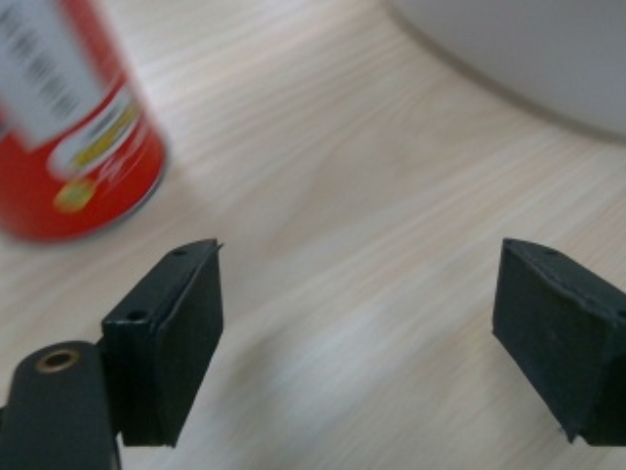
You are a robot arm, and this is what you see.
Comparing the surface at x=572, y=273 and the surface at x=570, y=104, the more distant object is the surface at x=570, y=104.
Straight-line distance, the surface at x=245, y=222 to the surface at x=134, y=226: 40 millimetres.
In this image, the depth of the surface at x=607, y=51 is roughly 134 millimetres.
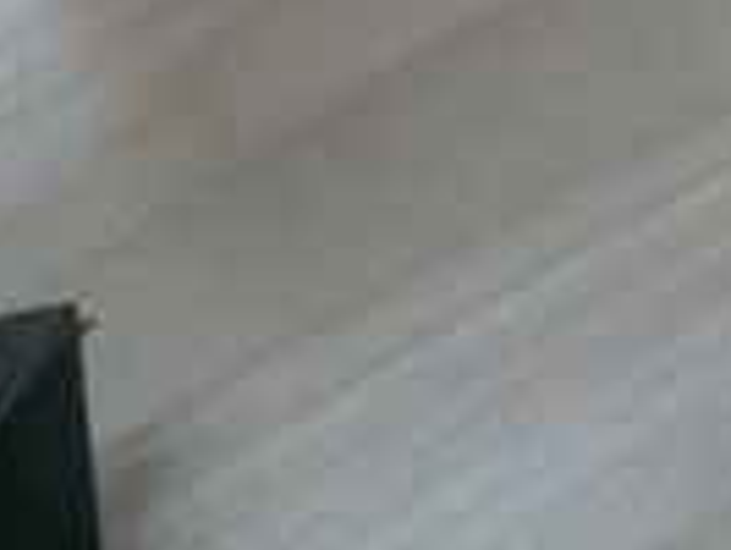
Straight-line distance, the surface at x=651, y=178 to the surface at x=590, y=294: 16 millimetres.
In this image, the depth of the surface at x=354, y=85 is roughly 134 millimetres.
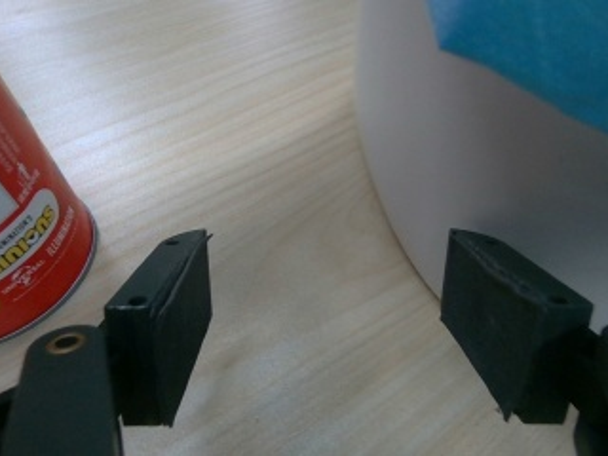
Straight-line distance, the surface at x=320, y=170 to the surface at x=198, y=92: 79 millimetres.
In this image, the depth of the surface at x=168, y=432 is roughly 115 millimetres.
